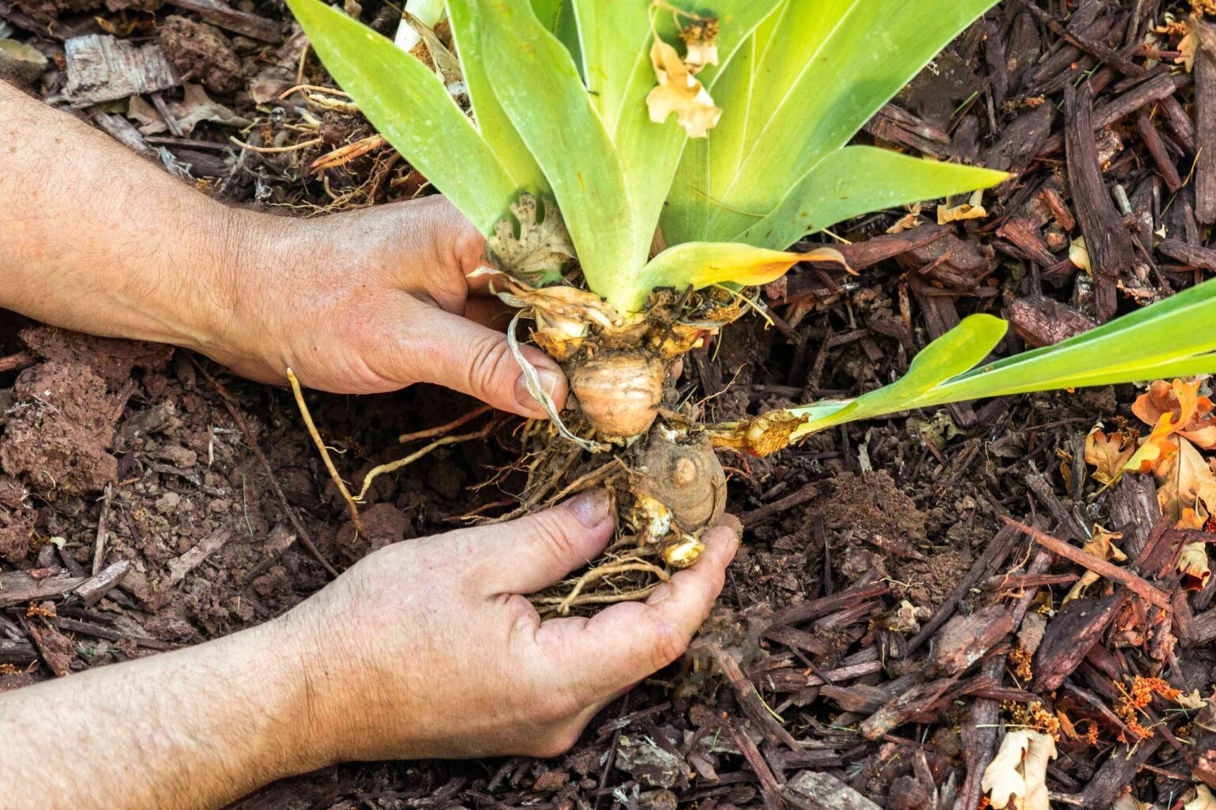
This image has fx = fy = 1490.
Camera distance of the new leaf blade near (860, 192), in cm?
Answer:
51.1 centimeters
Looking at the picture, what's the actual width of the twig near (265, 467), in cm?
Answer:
0.3 centimeters
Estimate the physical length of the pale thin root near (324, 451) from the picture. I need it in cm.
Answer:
7.7 centimeters
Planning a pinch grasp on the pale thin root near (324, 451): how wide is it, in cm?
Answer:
0.4 centimeters
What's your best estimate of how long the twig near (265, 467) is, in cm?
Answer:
11.7 centimeters
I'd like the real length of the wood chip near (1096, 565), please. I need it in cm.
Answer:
7.6 centimeters
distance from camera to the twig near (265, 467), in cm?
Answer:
67.5 centimeters
